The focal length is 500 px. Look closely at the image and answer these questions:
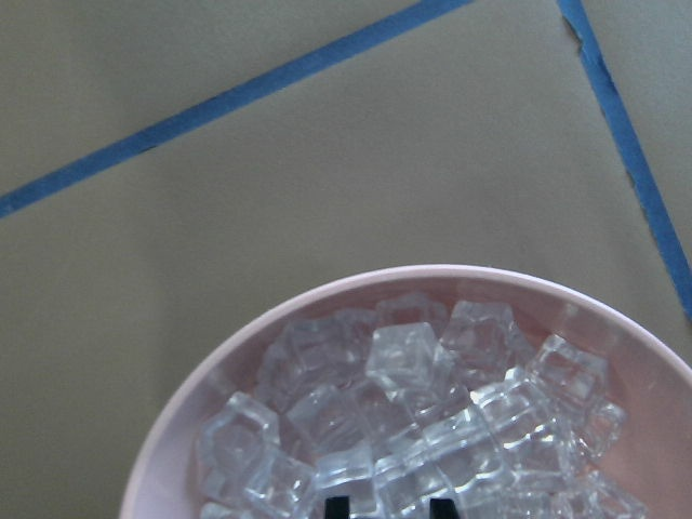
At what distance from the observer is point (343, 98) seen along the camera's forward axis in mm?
241

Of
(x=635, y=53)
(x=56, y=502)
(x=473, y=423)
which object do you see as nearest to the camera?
(x=473, y=423)

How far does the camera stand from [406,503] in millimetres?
180

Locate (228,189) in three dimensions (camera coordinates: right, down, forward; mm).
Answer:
(-58, -34, 246)

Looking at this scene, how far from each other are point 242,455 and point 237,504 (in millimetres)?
22

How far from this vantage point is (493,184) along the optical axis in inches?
9.43

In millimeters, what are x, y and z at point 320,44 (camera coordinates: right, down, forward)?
(-13, -102, 240)

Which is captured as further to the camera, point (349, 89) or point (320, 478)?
point (349, 89)

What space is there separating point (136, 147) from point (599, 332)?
22.0cm

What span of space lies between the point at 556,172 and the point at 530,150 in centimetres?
1.6

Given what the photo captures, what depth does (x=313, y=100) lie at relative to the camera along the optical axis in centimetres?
24.2

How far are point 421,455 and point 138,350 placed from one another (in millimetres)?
152

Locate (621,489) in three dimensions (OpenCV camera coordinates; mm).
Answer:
(111, 94, 201)

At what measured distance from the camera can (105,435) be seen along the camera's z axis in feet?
0.842

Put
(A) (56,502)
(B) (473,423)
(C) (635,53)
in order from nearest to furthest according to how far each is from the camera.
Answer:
(B) (473,423) → (C) (635,53) → (A) (56,502)

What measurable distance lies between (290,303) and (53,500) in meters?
0.210

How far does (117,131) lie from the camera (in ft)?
0.813

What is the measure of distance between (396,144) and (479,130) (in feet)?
0.131

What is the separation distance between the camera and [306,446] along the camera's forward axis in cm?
19.5

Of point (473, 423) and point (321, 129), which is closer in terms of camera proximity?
point (473, 423)

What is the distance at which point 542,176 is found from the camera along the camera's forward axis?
23.8cm

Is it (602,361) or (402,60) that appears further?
(402,60)

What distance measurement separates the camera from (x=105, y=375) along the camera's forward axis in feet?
0.837
